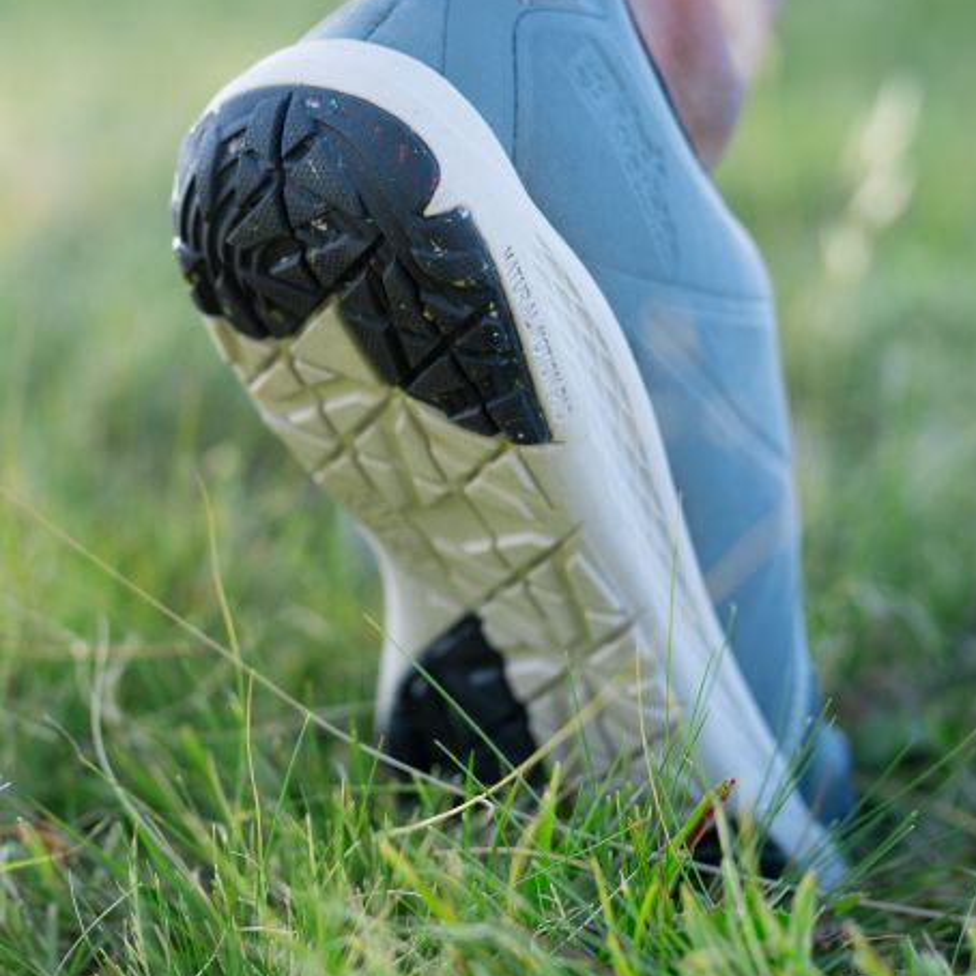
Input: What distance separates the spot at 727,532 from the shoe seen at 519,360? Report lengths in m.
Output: 0.094 meters
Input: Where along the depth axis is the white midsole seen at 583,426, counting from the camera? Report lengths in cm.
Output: 50.9 centimeters
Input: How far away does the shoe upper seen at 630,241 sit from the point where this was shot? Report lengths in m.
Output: 0.534 meters
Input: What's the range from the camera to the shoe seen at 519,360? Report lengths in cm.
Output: 49.8 centimeters
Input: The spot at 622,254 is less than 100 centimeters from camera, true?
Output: yes
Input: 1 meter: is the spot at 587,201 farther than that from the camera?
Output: no
